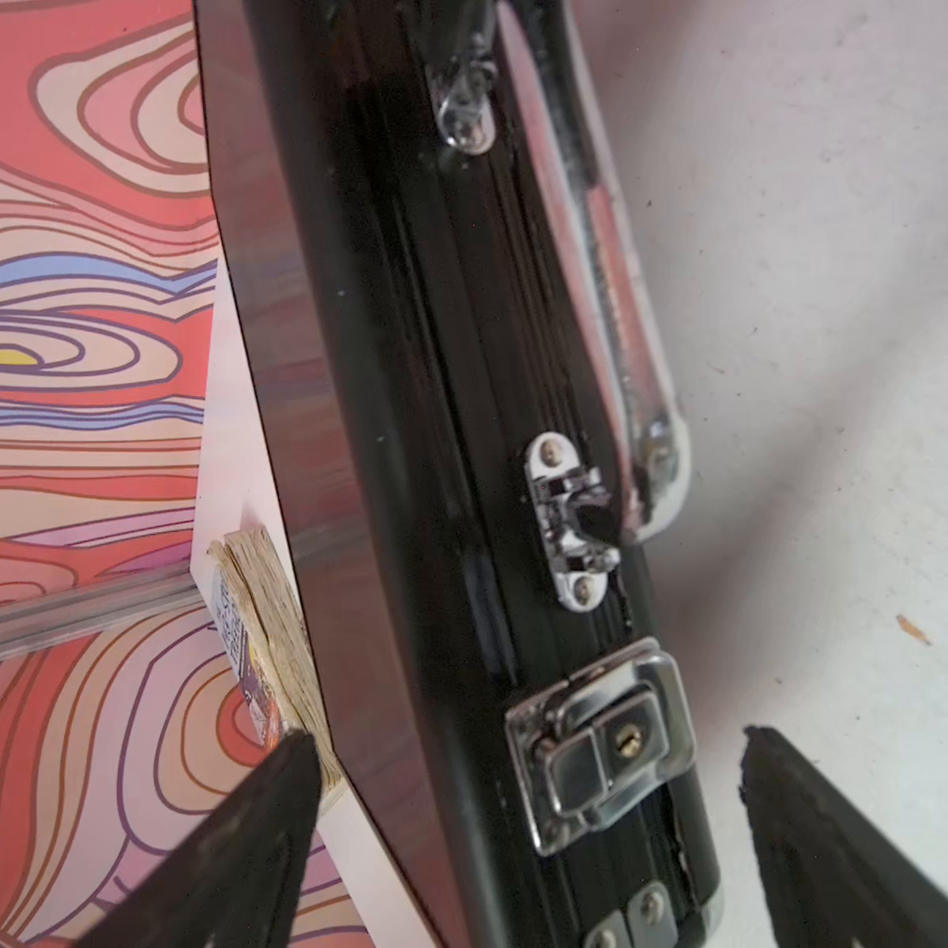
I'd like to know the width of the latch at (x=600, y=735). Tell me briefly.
I'd put it at 3.5 cm.
